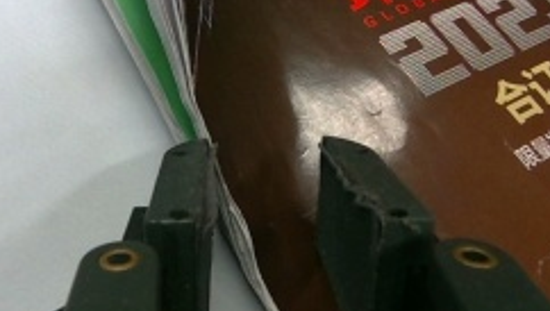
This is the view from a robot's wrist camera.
In three-dimensional space, how far apart are the spot at pixel x=26, y=228 and the spot at pixel x=151, y=1? Answer in centimetres. Digits only. 5.5
In three-dimensional space, how far apart are the spot at pixel x=17, y=91 and the spot at pixel x=5, y=160? Answer in centimetres. Digits only. 1.9
In three-dimensional space, how far apart are the spot at pixel x=205, y=153 and the spot at pixel x=167, y=189? Answer in centimetres. Digits only. 1.5
is the spot at pixel x=205, y=153 more distant from the lens than the spot at pixel x=17, y=91
(Y/N) N
Camera distance of the spot at pixel x=167, y=189? Answer in centimetres. Digits only. 7.4
Compute the depth of the spot at pixel x=5, y=160 in camera coordinates. Answer in centimetres. Digits only. 10.5
